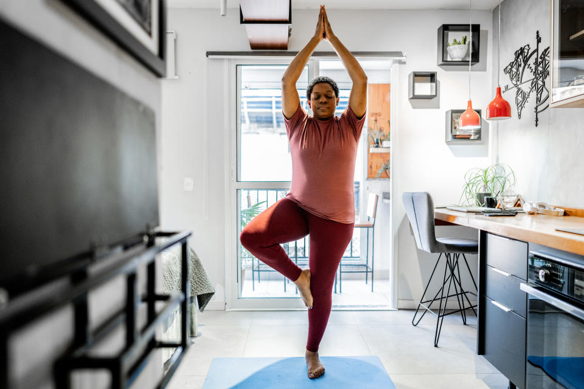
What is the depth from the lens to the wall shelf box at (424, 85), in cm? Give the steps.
Edge pixels: (408, 85), (437, 85)
Physical span across the view ≈ 24.9 cm
Apparent span = 437 − 408 = 29 px
Focal length ≈ 350 px
Depth = focal length × physical span ÷ apparent span = 350 × 24.9 ÷ 29 = 300.5 cm
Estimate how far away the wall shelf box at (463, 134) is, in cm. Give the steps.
Edge pixels: (445, 128), (481, 128)
Physical span across the view ≈ 31.3 cm
Apparent span = 481 − 445 = 36 px
Depth = focal length × physical span ÷ apparent span = 350 × 31.3 ÷ 36 = 304.3 cm
